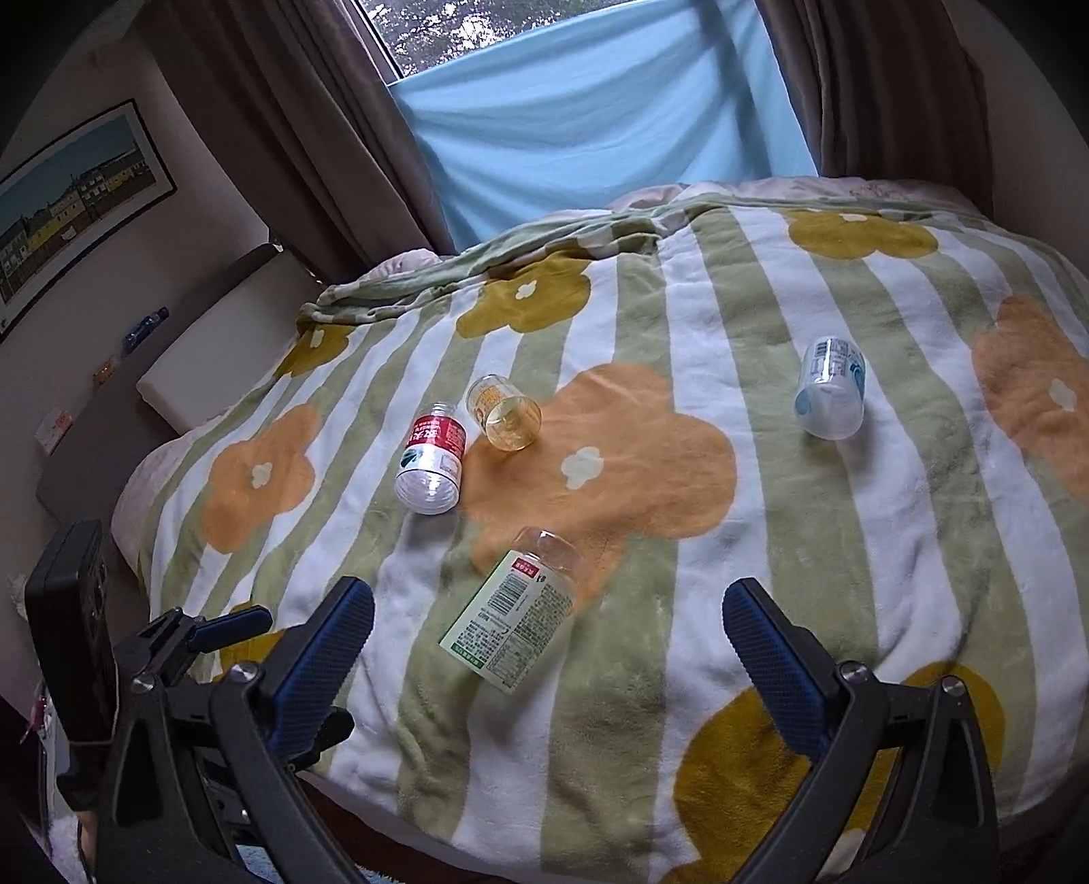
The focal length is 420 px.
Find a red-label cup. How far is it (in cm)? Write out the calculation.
Position in the image: (431, 456)
Edges: (401, 455), (461, 463)
Span in pixels = √((461 - 401)² + (463 - 455)²) = 61 px
Real span ≈ 5.9 cm
Distance = focal length × real span / span in pixels = 420 × 5.9 / 61 = 40.6 cm
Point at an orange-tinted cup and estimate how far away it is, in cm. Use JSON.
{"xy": [503, 412], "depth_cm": 40.4}
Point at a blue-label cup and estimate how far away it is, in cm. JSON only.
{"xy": [831, 398], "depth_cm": 25.9}
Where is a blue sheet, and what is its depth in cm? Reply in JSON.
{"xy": [599, 116], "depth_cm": 80.4}
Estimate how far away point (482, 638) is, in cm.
23.9
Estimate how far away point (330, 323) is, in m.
0.844
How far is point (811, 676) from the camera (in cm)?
6.7
